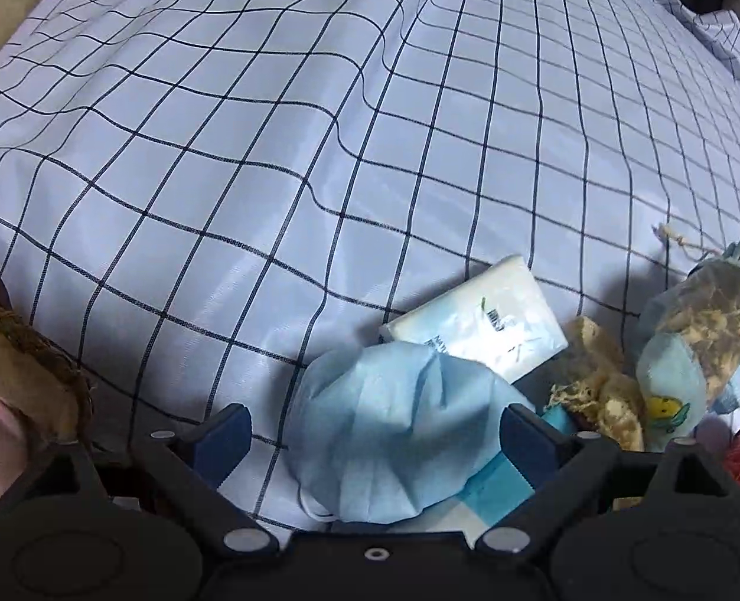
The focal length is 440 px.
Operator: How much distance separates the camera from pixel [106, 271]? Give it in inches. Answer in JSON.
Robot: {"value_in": 6.8}
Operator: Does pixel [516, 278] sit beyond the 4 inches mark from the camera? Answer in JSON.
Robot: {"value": true}
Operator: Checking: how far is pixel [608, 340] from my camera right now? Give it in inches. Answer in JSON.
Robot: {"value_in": 7.9}
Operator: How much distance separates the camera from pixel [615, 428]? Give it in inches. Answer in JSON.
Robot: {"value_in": 5.7}
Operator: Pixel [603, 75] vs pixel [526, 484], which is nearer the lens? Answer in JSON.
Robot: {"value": "pixel [526, 484]"}
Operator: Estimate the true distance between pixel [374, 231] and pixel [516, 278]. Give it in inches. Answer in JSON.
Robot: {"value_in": 2.9}
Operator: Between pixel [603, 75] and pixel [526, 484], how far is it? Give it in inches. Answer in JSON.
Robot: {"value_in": 13.1}
